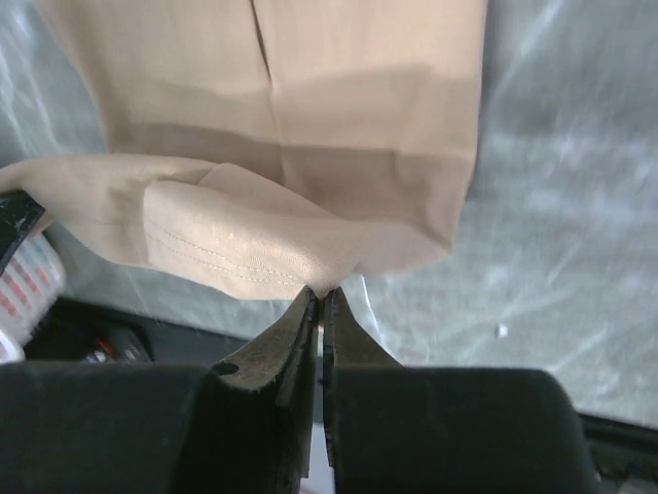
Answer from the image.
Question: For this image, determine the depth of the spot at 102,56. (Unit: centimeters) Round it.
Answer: 22 centimeters

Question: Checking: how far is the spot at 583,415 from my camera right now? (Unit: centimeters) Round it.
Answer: 29 centimeters

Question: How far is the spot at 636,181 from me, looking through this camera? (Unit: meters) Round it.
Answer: 0.18 meters

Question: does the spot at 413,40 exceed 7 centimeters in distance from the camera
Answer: yep

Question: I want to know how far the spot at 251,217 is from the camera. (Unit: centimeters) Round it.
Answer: 16 centimeters

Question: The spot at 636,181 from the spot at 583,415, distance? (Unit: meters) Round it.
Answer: 0.20 meters

